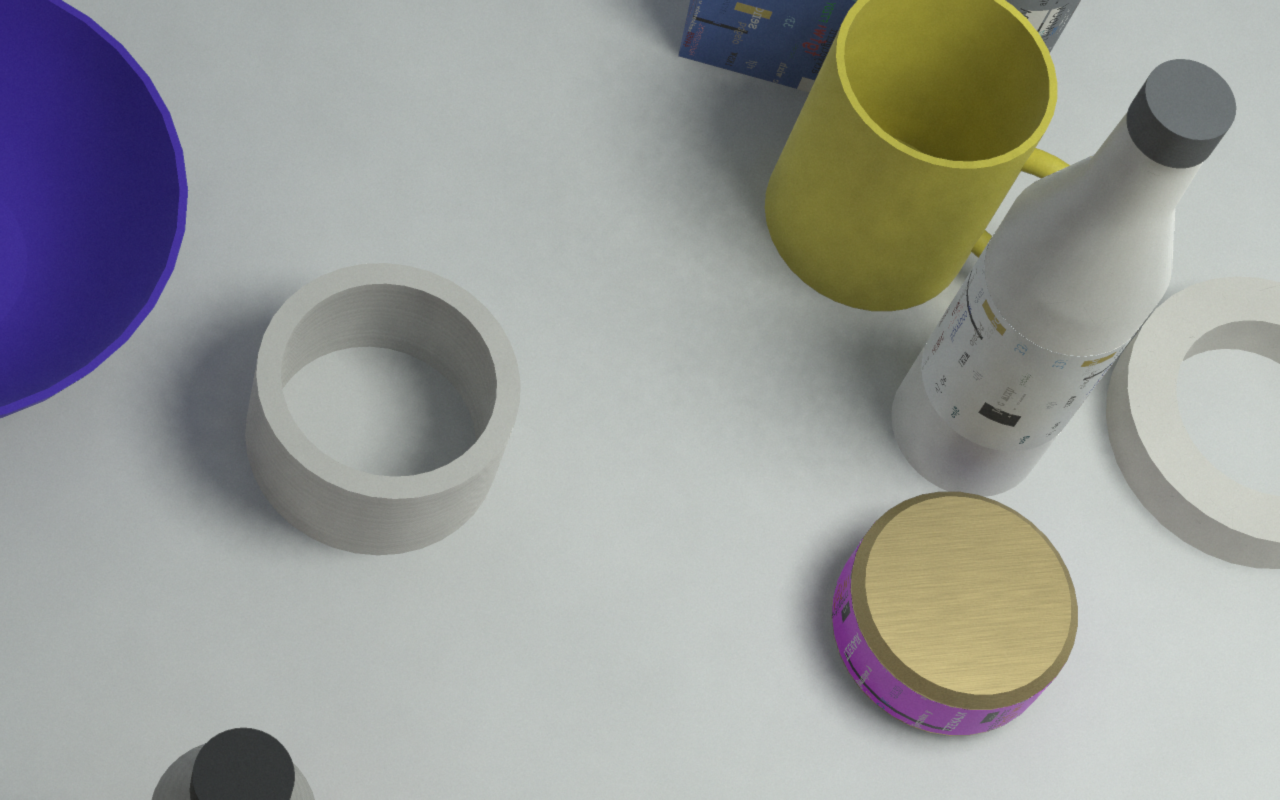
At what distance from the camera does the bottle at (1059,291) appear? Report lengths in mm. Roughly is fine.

941 mm.

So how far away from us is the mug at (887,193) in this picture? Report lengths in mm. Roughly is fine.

1025 mm.

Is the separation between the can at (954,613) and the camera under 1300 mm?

Yep.

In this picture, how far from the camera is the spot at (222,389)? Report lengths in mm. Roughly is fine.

1023 mm.

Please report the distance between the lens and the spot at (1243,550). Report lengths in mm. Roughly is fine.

1066 mm.

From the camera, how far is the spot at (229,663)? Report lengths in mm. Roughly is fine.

976 mm.

